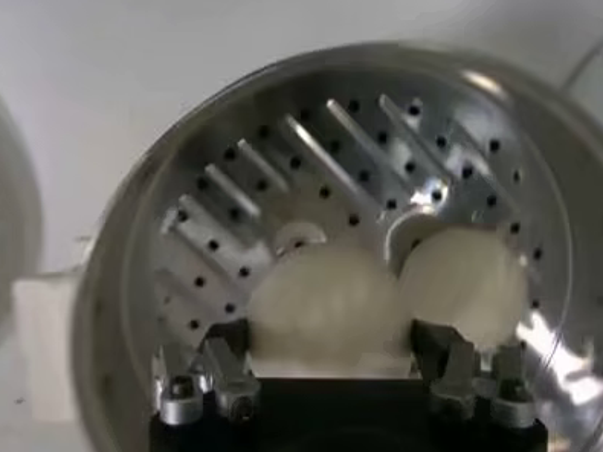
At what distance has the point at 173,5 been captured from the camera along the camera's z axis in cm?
39.2

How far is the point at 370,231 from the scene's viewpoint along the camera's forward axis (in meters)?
0.306

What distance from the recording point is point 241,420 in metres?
0.140

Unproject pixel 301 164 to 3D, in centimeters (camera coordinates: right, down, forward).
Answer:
(0.0, -3.6, 29.1)

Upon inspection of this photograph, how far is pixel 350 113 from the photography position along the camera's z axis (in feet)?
0.932

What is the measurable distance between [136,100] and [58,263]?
16.0cm

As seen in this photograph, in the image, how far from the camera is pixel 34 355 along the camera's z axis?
251 millimetres

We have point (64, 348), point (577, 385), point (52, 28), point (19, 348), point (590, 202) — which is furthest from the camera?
point (19, 348)

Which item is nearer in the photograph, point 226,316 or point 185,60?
point 226,316

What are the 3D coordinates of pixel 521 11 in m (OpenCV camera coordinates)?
(0.187, -0.183, 0.417)

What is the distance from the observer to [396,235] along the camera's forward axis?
0.308 m

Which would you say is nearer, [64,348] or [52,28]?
[64,348]

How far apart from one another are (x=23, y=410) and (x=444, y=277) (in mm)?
422

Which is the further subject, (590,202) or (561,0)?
(561,0)

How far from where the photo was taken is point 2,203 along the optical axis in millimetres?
422

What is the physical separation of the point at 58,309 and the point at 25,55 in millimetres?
253

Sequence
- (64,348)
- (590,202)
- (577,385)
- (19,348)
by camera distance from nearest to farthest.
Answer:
(64,348)
(590,202)
(577,385)
(19,348)

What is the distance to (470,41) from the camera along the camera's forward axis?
0.420m

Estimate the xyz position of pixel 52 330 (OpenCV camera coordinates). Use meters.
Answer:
(-0.120, 0.050, 0.243)

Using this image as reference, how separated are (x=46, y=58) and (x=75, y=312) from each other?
0.261m

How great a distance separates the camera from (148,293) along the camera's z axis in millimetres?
303

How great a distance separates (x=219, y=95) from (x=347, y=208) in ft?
0.401

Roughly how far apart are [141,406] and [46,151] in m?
0.235
